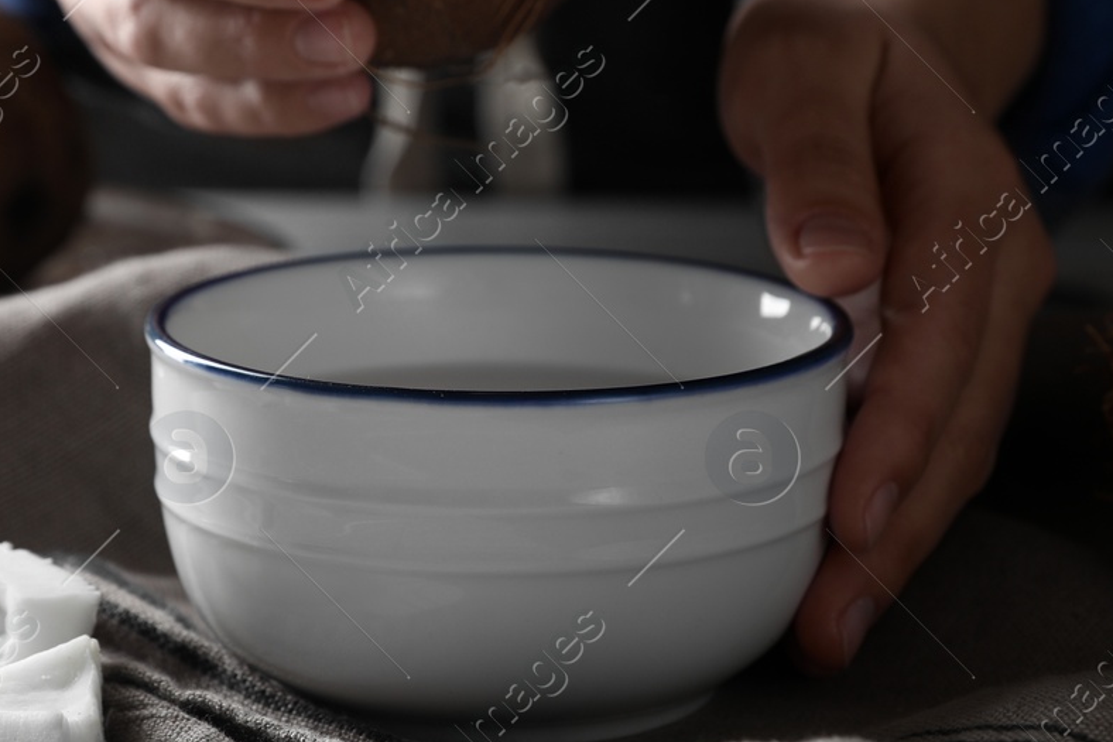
[request] What is the depth value of the white ceramic bowl? A rough figure will do. Reply in plain English.
[reply] It's 24 inches away.
